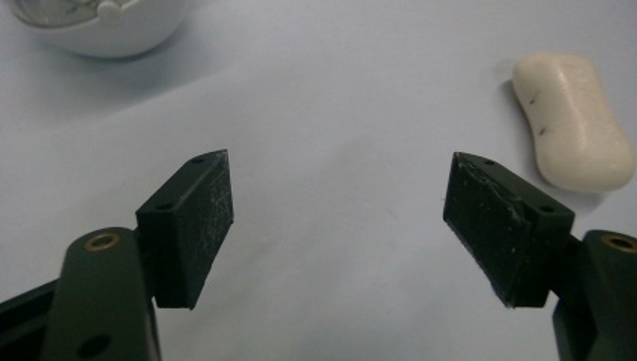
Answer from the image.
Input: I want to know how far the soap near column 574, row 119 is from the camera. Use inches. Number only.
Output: 7.0
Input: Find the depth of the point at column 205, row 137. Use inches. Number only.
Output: 6.7
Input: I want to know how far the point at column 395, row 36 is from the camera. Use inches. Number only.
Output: 8.9
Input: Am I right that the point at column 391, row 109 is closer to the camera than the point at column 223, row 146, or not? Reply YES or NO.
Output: NO
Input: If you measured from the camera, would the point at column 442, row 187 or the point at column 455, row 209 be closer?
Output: point at column 455, row 209
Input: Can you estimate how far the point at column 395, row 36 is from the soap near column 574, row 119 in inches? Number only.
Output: 4.7
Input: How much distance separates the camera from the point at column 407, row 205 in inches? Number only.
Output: 6.8
